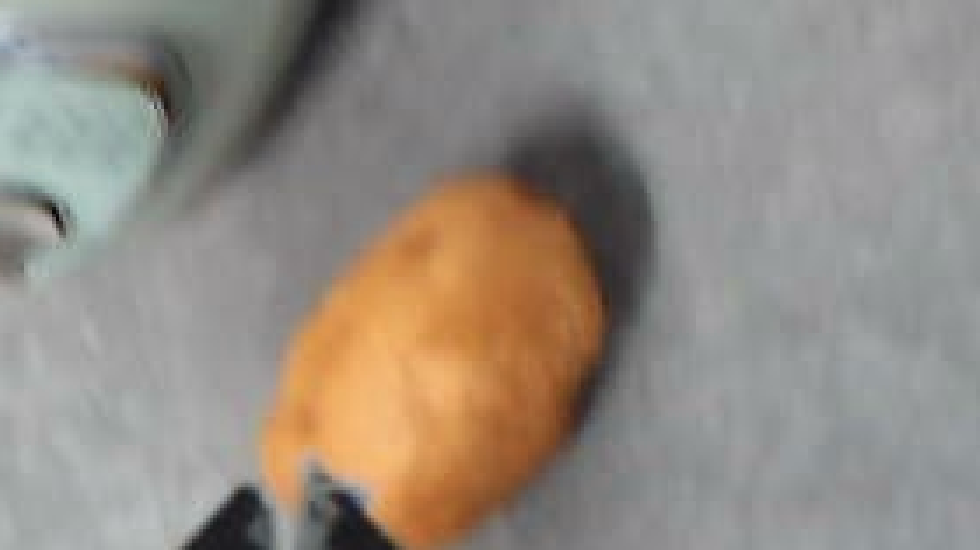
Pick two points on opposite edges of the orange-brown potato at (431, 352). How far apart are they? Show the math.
True size ≈ 6.0 cm
Edge pixels: (321, 308), (574, 409)
Size in the image = √((574 - 321)² + (409 - 308)²) = 272 px
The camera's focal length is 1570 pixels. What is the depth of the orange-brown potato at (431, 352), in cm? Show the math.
Distance = focal length × true size / size in the image = 1570 × 6.0 / 272 = 34.6 cm
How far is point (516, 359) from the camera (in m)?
0.328
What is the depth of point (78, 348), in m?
0.502
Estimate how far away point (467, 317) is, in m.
0.328
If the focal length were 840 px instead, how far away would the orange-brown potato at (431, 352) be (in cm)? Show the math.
Distance = focal length × true size / size in the image = 840 × 6.0 / 272 = 18.5 cm
